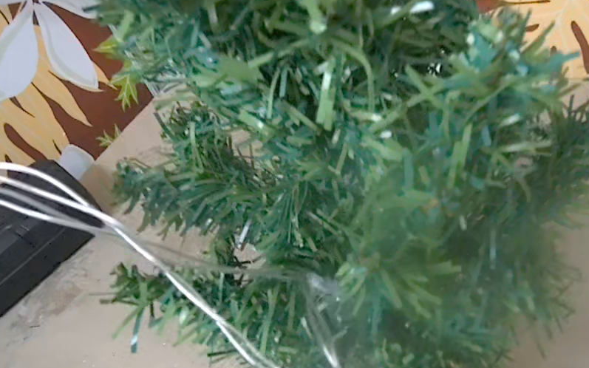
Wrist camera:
Comparing the surface at [544, 106] and the surface at [89, 70], the smaller distance from the camera belongs to the surface at [544, 106].
The z-distance from the camera to the surface at [564, 151] is 202 millimetres.
The distance between the lens and the surface at [26, 255] is 602 millimetres.
The range from the camera to the surface at [497, 146] is 131 millimetres.
The range from the camera to the surface at [139, 29] is 129 millimetres.
From where the picture was taken, the surface at [486, 97] is about 122 millimetres away.
